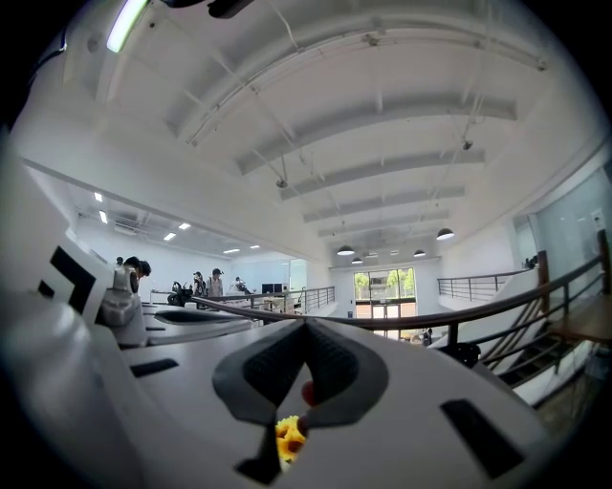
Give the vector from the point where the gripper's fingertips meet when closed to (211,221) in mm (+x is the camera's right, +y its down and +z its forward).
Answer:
(-1590, -484, 2000)

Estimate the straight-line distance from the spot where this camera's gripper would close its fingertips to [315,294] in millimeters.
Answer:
5593

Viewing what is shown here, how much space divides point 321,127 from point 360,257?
5.35 metres

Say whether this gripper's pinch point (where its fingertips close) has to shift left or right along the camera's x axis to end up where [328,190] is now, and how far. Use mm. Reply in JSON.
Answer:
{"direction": "right", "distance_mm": 530}

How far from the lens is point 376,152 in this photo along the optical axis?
2.44m

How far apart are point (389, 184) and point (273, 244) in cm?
337.1

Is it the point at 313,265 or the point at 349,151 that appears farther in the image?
the point at 313,265

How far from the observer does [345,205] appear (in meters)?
4.38

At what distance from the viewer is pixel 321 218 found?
15.401ft

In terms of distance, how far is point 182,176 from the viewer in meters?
1.68

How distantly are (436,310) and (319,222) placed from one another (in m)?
6.28

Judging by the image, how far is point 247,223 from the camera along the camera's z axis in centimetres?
284.4

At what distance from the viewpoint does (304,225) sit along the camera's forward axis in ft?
16.54

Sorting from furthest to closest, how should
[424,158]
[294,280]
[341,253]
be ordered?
[294,280] → [341,253] → [424,158]

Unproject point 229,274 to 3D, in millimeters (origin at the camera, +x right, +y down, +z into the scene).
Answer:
(-3532, 1241, 5972)

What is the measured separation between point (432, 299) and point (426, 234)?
9.256 feet

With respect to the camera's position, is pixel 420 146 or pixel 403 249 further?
pixel 403 249

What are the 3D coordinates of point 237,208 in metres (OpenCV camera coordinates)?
(-1.417, -0.770, 2.667)

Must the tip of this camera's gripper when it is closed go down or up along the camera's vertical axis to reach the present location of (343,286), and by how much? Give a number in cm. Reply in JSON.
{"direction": "down", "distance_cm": 166.4}

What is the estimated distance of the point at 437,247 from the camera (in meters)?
4.98

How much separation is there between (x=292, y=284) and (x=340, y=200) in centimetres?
352.5

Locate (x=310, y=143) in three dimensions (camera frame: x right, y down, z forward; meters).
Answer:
(0.029, -1.662, 2.025)

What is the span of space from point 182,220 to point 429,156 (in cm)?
479.2

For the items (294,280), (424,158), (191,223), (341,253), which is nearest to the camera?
(191,223)

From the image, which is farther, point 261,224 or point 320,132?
point 261,224

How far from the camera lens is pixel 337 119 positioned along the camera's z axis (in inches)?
69.26

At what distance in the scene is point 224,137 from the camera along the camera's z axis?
186.9cm
